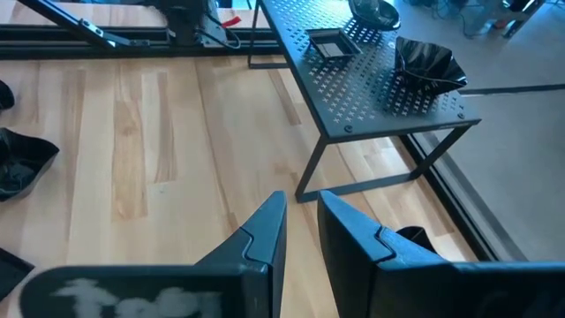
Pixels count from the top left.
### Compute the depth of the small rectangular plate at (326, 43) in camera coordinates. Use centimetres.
39.8 cm.

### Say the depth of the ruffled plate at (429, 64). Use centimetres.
40.5 cm.

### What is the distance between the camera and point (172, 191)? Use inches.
15.6 in.

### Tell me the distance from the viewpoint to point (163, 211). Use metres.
0.377 m.

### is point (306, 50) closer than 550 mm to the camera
Yes.

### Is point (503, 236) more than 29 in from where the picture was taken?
Yes.

